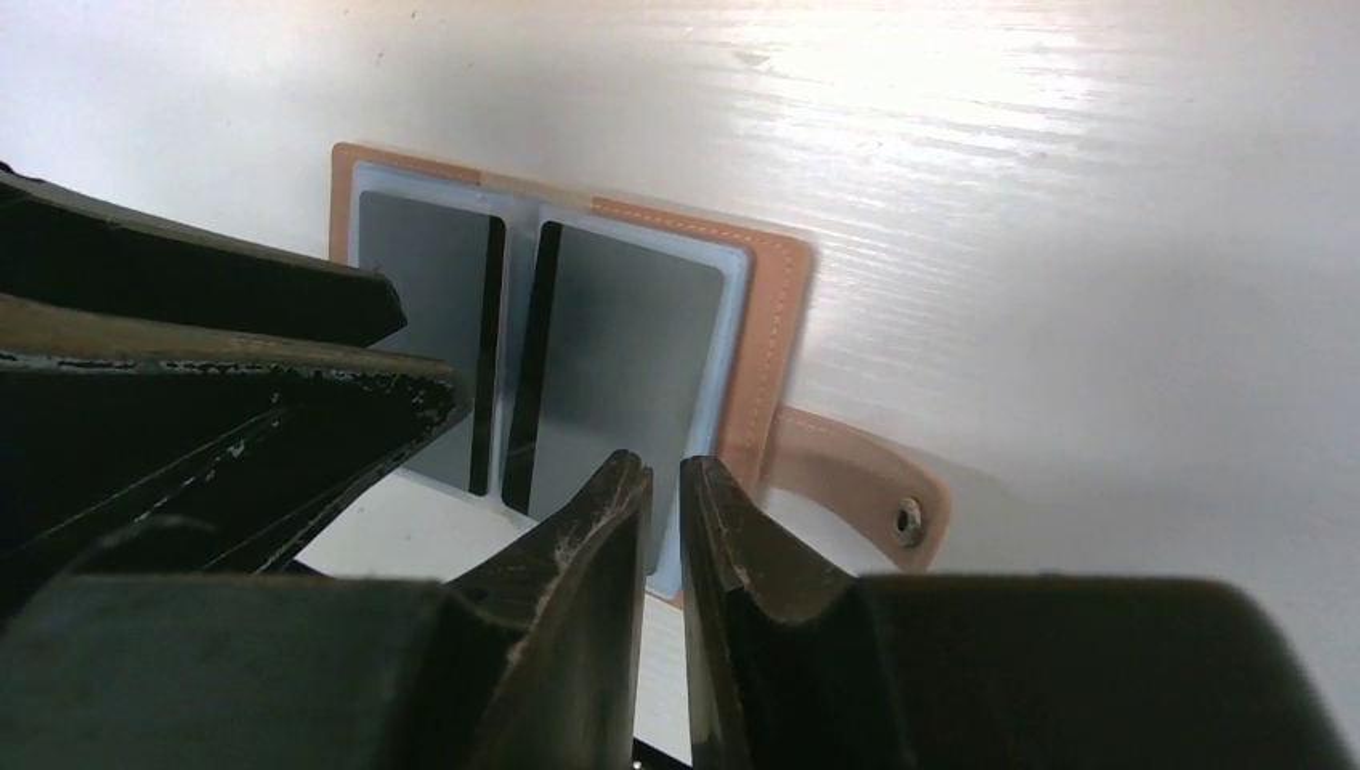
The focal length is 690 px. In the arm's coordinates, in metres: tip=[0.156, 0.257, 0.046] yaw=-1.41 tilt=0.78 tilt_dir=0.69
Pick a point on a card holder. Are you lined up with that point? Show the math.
Card holder: pixel (611, 308)
Where the gripper would land if lowered vertically: (731, 422)
Gap right in the image ≈ -0.037 m
Gap up in the image ≈ 0.028 m
Image right, in the arm's axes = (cos(yaw), sin(yaw)) = (cos(-1.41), sin(-1.41)) = (0.160, -0.987)
Image up, in the arm's axes = (-sin(yaw), cos(yaw)) = (0.987, 0.160)
Move = gap right · image right + gap up · image up = -0.037 · (0.160, -0.987) + 0.028 · (0.987, 0.160) = (0.022, 0.041) m
Target = tip + move = (0.156, 0.257) + (0.022, 0.041) = (0.178, 0.298) m
Length of the move = √(0.022² + 0.041²) = 0.047 m
Lined up (within 0.02 m)? 0.047 ≥ 0.02, so no
